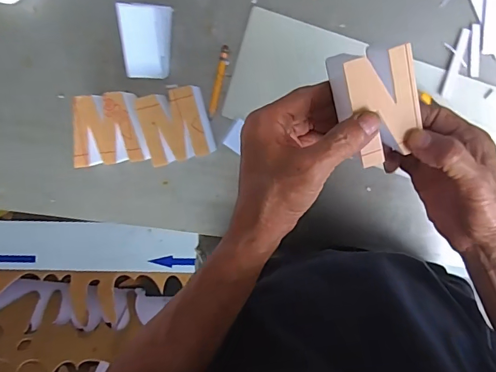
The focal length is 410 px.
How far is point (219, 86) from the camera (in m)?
0.510
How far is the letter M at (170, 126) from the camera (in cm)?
50.8
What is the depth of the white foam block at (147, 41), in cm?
48.6
